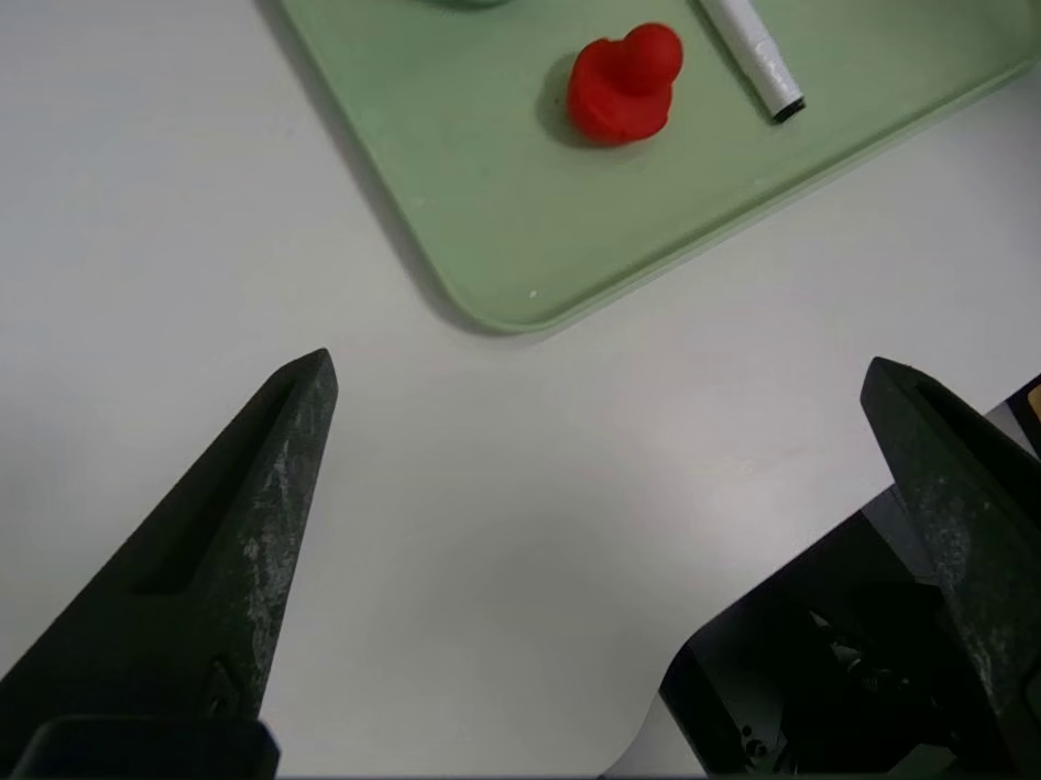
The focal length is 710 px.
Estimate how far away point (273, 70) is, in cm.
28.2
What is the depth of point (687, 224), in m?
0.318
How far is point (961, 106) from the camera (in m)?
0.367
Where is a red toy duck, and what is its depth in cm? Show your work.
Position in the image: (623, 84)
Endpoints: (573, 69), (671, 94)
Apparent span = sqrt((671 - 573)^2 + (94 - 69)^2) = 101 px
Actual span ≈ 4.3 cm
Depth = focal length * actual span / apparent span = 710 * 4.3 / 101 = 30.2 cm
